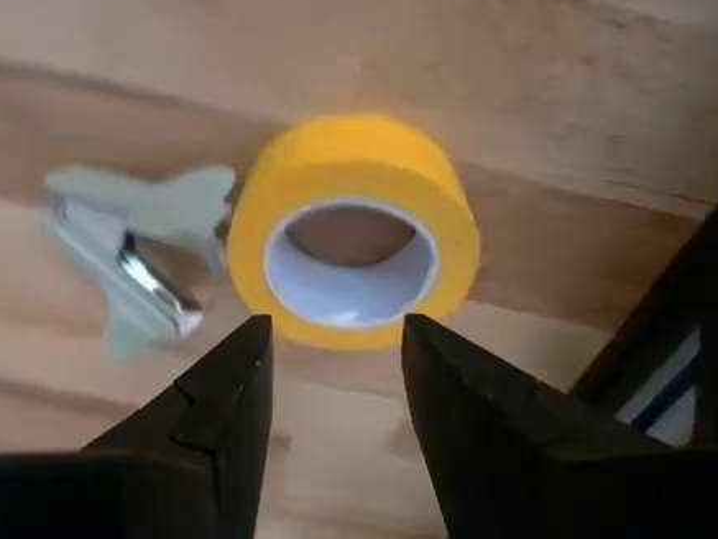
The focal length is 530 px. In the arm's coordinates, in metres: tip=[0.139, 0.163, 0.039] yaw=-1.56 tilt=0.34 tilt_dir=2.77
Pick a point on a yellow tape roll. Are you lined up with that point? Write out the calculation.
Yellow tape roll: pixel (347, 160)
Going straight down, the gripper lands at: (356, 190)
Error right in the image ≈ -0.002 m
Error up in the image ≈ 0.023 m
Image right, in the arm's axes = (cos(yaw), sin(yaw)) = (cos(-1.56), sin(-1.56)) = (0.011, -1.000)
Image up, in the arm's axes = (-sin(yaw), cos(yaw)) = (1.000, 0.011)
Move = error right * image right + error up * image up = -0.002 * (0.011, -1.000) + 0.023 * (1.000, 0.011) = (0.023, 0.002) m
Goal = tip + move = (0.139, 0.163) + (0.023, 0.002) = (0.162, 0.165) m
Length of the move = sqrt(0.023^2 + 0.002^2) = 0.023 m
Lined up (within 0.02 m)? 0.023 >= 0.02, so no
